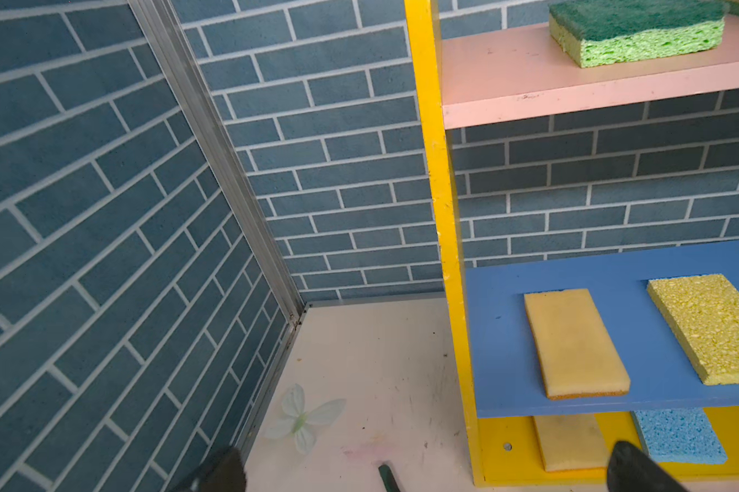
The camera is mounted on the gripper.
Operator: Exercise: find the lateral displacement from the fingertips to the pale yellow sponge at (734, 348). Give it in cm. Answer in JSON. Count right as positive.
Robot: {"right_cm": 29.1}
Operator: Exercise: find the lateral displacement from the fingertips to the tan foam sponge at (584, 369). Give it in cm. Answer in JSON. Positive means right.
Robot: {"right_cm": 15.4}
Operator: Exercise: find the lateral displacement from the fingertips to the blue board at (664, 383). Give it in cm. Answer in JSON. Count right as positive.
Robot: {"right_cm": 22.8}
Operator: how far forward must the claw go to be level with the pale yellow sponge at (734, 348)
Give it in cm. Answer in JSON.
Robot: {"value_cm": 19.9}
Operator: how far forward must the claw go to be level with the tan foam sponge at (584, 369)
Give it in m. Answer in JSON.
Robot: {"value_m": 0.195}
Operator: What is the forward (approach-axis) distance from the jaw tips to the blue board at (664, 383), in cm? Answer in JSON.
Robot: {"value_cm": 18.8}
